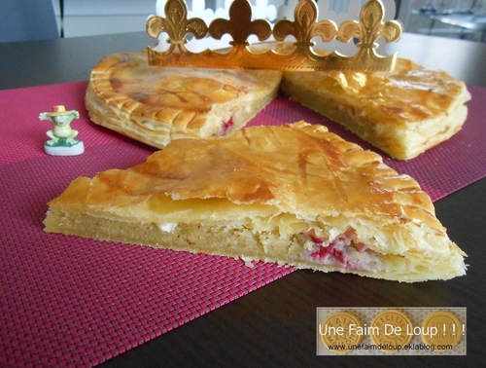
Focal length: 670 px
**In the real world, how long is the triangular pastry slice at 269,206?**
14.7 centimeters

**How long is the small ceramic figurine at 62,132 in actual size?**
2.3 centimeters

